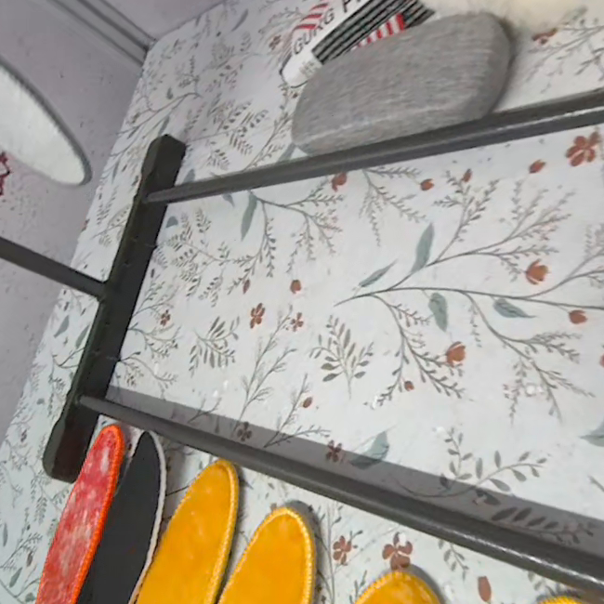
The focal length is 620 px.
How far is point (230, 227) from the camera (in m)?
0.508
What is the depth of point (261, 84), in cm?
56.0
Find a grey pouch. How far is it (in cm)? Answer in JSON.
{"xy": [427, 76], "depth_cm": 34.4}
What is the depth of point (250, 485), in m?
0.389
